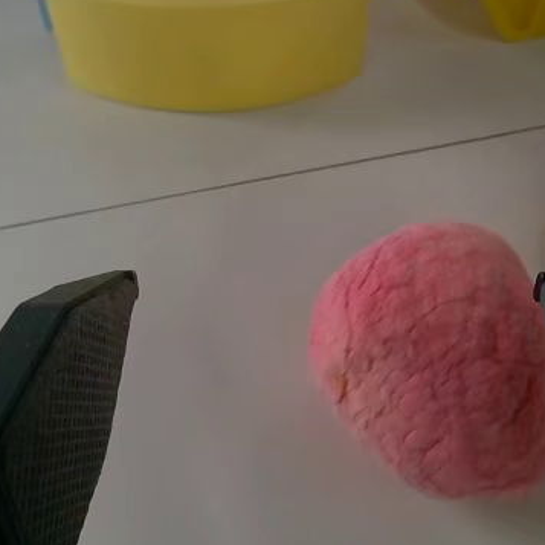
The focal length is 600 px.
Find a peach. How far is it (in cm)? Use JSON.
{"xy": [443, 362], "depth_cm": 12.4}
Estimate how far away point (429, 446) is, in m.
0.12
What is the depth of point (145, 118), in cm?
27.0
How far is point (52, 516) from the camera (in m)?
0.07
